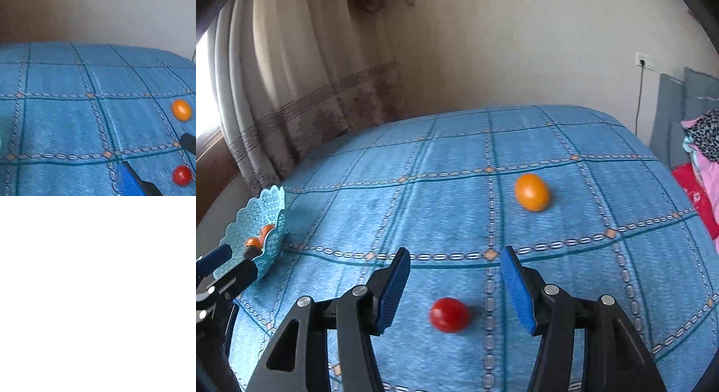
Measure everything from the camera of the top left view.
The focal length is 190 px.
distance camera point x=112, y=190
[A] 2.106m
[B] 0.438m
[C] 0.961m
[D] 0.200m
[D] 0.200m
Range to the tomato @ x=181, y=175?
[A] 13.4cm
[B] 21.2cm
[B] 21.2cm
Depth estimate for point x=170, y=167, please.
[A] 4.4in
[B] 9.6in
[B] 9.6in
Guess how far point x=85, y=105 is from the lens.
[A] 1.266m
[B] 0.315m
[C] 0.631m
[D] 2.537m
[B] 0.315m
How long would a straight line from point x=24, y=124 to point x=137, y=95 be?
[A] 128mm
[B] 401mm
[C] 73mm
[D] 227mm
[D] 227mm
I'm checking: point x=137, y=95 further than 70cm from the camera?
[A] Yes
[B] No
[B] No
